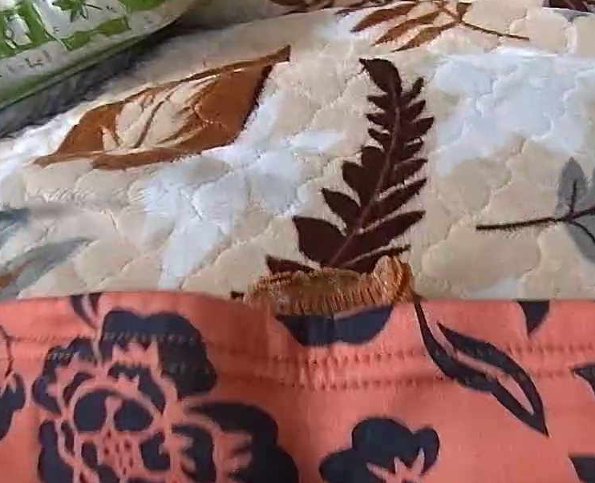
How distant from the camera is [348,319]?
0.128 metres

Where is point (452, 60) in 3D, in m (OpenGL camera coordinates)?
(0.080, 0.099, -0.238)

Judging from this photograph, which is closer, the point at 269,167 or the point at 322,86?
the point at 269,167

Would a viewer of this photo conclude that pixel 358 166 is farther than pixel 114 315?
Yes

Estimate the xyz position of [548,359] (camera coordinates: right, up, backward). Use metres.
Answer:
(0.064, -0.026, -0.111)

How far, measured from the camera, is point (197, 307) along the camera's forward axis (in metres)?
0.131

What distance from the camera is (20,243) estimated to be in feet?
0.762

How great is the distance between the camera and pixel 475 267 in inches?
6.37

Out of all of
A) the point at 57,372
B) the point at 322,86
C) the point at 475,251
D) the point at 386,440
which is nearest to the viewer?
the point at 386,440

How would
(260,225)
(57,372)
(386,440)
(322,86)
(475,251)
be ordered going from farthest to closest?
(322,86), (260,225), (475,251), (57,372), (386,440)

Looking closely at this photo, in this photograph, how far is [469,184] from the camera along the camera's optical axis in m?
0.187

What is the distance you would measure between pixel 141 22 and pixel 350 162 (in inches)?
7.31

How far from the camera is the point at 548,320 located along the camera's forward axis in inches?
4.61

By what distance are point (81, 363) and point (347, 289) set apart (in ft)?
0.271

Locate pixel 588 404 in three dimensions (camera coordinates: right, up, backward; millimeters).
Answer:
(73, -35, -102)

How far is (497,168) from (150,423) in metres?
0.161

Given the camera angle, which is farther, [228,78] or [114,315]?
[228,78]

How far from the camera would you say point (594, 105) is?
205 millimetres

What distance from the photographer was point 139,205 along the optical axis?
0.703 feet

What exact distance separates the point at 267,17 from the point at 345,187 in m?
0.208

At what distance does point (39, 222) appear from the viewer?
0.781 feet

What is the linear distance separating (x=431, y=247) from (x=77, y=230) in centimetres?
16.1

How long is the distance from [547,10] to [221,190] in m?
0.254
